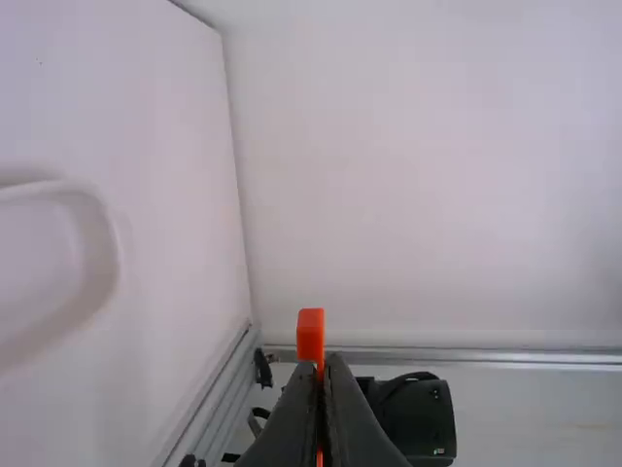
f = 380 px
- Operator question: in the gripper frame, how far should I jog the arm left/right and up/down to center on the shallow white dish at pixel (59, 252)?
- The gripper should go 26.6 cm left and 11.1 cm down.
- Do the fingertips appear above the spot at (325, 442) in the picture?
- Yes.
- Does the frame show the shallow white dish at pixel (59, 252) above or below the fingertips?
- In the frame, the shallow white dish at pixel (59, 252) is above the fingertips.
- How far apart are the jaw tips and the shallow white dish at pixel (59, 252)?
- 39.4 cm from the fingertips.
